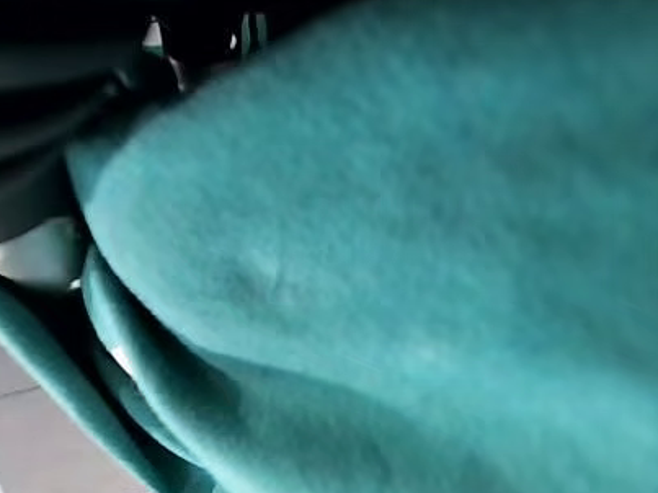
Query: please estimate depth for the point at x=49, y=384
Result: 77 millimeters
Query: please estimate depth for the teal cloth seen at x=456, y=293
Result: 53 millimeters
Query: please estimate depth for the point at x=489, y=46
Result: 51 millimeters
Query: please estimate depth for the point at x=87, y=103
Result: 60 millimeters
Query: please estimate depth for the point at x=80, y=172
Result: 63 millimeters
